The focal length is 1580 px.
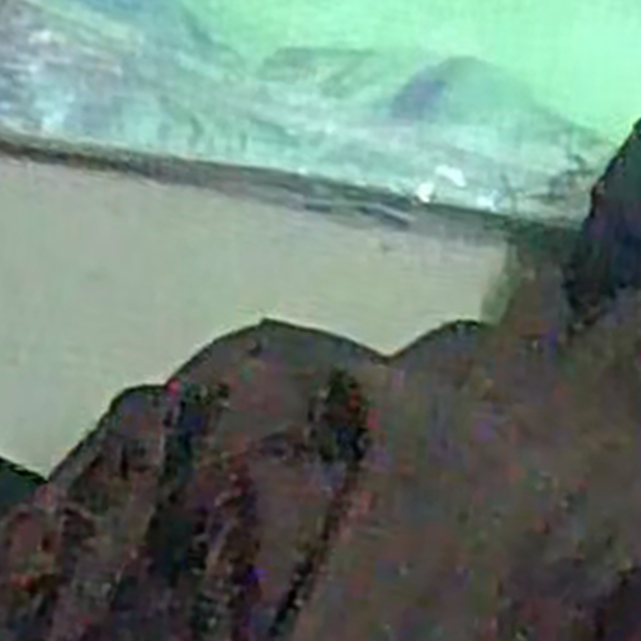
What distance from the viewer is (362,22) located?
57.6 cm

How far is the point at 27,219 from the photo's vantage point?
568 millimetres

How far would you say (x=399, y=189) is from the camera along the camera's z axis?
55.5 centimetres

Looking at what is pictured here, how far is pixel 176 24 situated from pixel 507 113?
0.123m

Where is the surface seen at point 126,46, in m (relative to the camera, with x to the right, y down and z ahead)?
(-0.069, -0.097, 0.561)

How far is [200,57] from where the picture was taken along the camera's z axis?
56.3 cm

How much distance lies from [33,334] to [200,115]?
9.9cm

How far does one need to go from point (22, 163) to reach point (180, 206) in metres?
0.058

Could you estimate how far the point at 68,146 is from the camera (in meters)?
0.563

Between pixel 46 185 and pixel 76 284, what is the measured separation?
37mm

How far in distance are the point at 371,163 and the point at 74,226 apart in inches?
4.27

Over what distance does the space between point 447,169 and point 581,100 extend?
5.6cm

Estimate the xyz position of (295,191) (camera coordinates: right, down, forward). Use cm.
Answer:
(-0.9, -4.6, 56.1)

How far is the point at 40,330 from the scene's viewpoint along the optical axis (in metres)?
0.572

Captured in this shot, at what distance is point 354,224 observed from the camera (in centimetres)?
56.2

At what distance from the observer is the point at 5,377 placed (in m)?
0.570

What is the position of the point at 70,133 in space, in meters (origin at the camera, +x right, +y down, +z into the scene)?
(-0.089, -0.067, 0.562)

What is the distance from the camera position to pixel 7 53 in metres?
0.555
